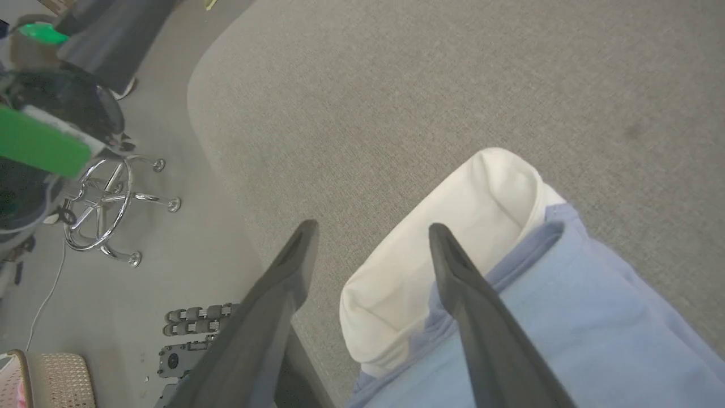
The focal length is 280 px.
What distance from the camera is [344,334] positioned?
0.190 m

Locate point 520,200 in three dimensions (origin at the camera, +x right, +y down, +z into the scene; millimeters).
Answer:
(91, -1, 161)

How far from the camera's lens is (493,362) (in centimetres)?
6.0

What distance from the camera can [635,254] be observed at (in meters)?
0.153

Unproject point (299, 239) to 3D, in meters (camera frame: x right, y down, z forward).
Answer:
(-0.021, 0.013, 0.092)

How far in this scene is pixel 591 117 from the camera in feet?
0.601

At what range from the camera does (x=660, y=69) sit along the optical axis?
0.590ft

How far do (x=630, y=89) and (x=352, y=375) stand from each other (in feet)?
0.906

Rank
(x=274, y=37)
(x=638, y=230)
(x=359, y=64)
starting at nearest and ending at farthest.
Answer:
1. (x=638, y=230)
2. (x=359, y=64)
3. (x=274, y=37)

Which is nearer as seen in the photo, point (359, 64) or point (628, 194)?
point (628, 194)

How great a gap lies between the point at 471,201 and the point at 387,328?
0.336ft

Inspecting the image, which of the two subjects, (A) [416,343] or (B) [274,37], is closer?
(A) [416,343]

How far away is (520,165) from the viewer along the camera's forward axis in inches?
6.33

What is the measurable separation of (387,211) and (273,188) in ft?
0.391

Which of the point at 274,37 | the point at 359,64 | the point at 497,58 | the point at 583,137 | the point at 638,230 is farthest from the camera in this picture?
the point at 274,37

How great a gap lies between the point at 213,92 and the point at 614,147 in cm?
40.1

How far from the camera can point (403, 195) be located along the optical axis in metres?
0.212

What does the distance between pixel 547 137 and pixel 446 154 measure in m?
0.067

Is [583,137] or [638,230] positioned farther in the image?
[583,137]

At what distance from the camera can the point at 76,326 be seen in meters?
0.891

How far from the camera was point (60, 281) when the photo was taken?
0.991m

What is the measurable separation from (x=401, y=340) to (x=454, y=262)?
0.123 m

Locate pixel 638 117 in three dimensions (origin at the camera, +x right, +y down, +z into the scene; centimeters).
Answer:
(17.9, -5.5, 17.4)
